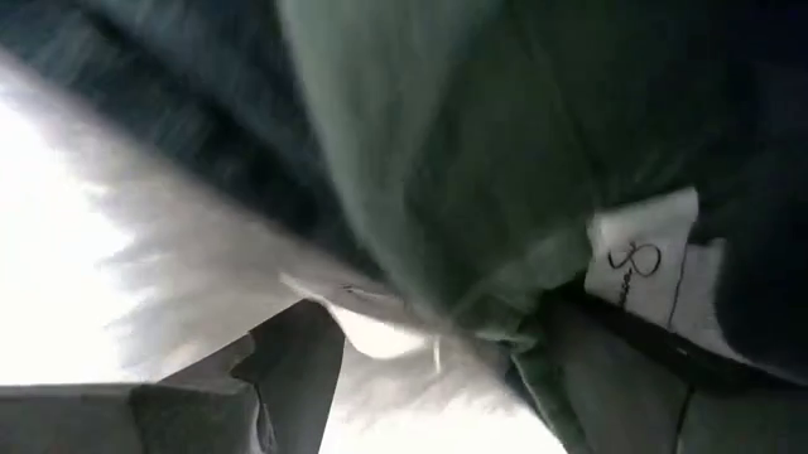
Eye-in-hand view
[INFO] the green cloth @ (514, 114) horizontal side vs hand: Right
